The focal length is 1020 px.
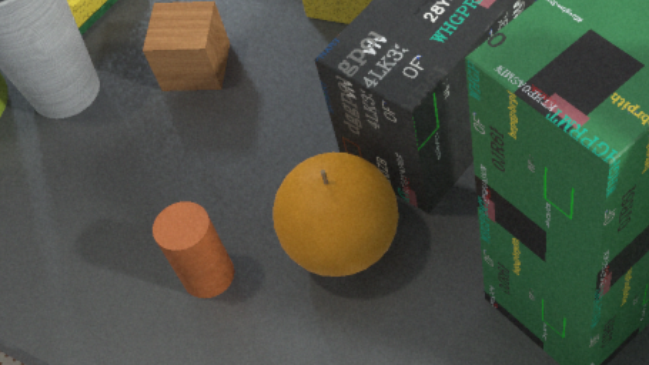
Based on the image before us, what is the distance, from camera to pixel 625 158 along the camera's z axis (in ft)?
1.175

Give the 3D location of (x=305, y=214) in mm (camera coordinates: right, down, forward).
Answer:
(-9, 17, 536)

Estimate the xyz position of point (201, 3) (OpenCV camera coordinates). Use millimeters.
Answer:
(-77, -113, 662)

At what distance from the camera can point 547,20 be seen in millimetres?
392

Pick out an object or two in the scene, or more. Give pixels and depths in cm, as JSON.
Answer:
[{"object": "block", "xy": [187, 46], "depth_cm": 64.4}, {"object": "box", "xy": [589, 161], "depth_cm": 36.2}]

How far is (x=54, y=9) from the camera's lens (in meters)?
0.616

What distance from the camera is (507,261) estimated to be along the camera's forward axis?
491 millimetres

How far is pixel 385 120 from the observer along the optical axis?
1.769 ft

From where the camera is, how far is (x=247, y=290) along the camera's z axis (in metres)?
0.585

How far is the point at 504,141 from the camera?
0.409 m

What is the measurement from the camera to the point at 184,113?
666mm
